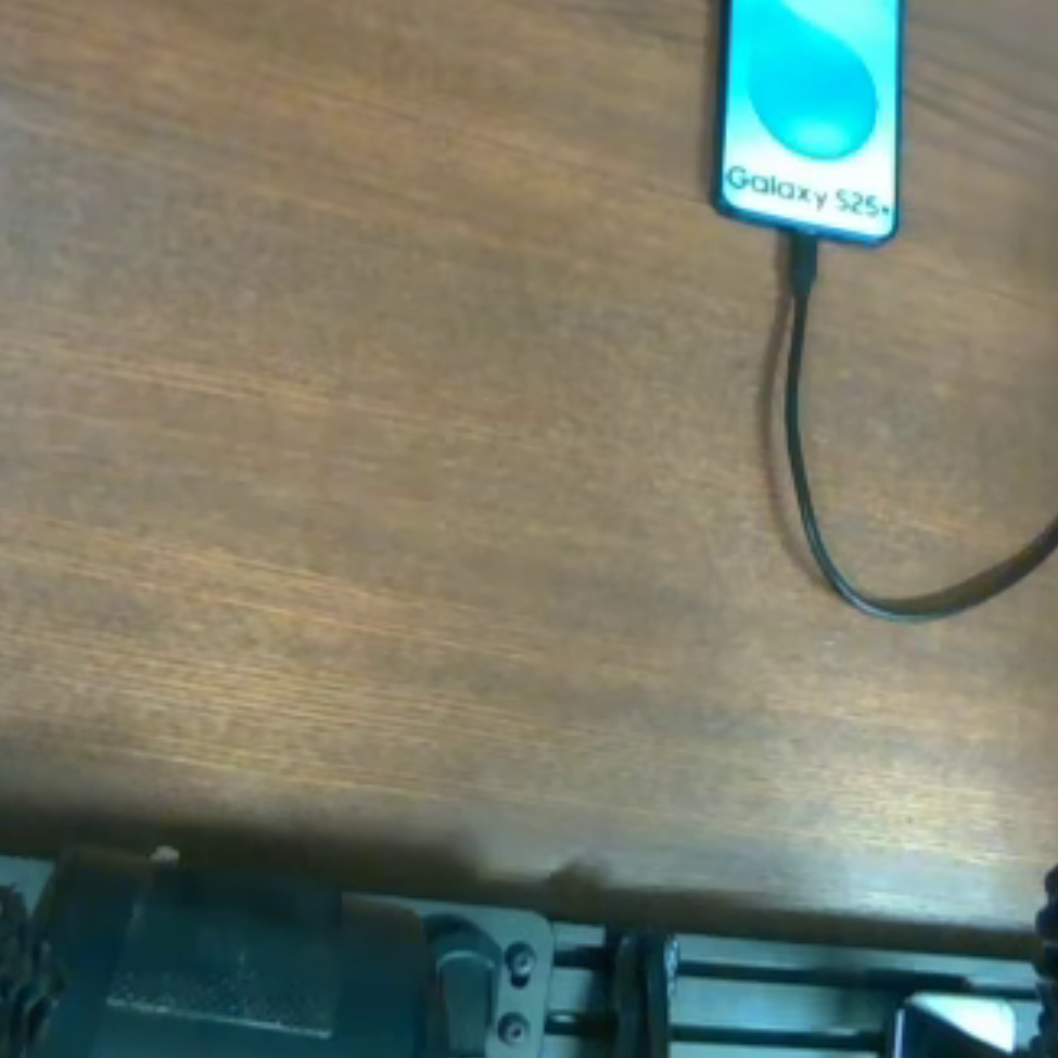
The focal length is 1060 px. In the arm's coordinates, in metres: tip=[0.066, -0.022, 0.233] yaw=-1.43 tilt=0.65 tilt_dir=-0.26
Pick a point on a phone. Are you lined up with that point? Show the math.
Phone: pixel (786, 144)
Where the gripper would land if lowered vertically: (321, 779)
Error right in the image: about 0.162 m
Error up in the image: about 0.235 m
Image right, in the arm's axes = (cos(yaw), sin(yaw)) = (cos(-1.43), sin(-1.43)) = (0.140, -0.990)
Image up, in the arm's axes = (-sin(yaw), cos(yaw)) = (0.990, 0.140)
Move = error right * image right + error up * image up = 0.162 * (0.140, -0.990) + 0.235 * (0.990, 0.140) = (0.255, -0.127) m
Goal = tip + move = (0.066, -0.022) + (0.255, -0.127) = (0.321, -0.149) m
Length of the move = sqrt(0.255^2 + (-0.127)^2) = 0.285 m
Lined up (within 0.02 m)? 0.285 >= 0.02, so no
